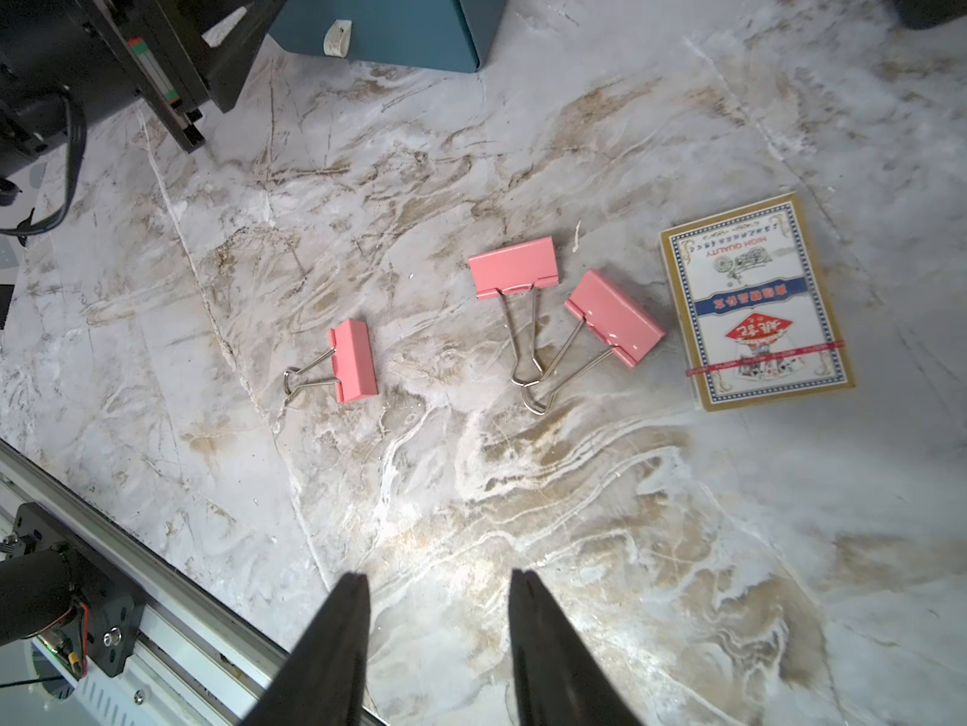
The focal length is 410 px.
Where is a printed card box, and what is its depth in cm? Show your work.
Location: (755, 308)
Edges: (735, 209), (775, 398)
Size in the image = √((775 − 735)² + (398 − 209)²) = 193 px
True size ≈ 8.6 cm
Depth = focal length × true size ÷ size in the image = 410 × 8.6 ÷ 193 = 18.3 cm
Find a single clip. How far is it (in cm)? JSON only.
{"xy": [355, 360], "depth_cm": 27.2}
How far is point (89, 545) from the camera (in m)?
0.382
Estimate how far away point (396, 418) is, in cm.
27.7
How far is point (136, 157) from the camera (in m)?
0.413
